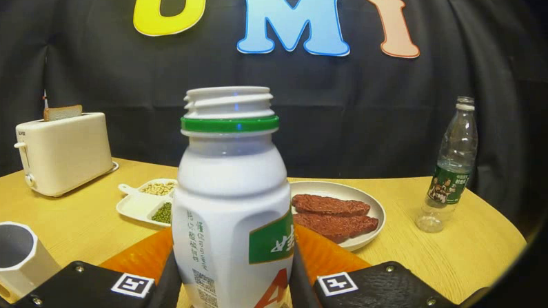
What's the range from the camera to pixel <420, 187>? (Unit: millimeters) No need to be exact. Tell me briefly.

It's about 438 mm away.

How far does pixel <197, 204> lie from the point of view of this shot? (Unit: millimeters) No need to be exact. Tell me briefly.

Somewhere near 80 mm.

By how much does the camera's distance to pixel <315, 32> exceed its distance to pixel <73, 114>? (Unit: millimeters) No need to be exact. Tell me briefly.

About 201 mm further away.

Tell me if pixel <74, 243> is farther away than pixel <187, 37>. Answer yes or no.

No.

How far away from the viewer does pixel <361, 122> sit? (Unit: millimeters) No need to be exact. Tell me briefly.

It's about 640 mm away.

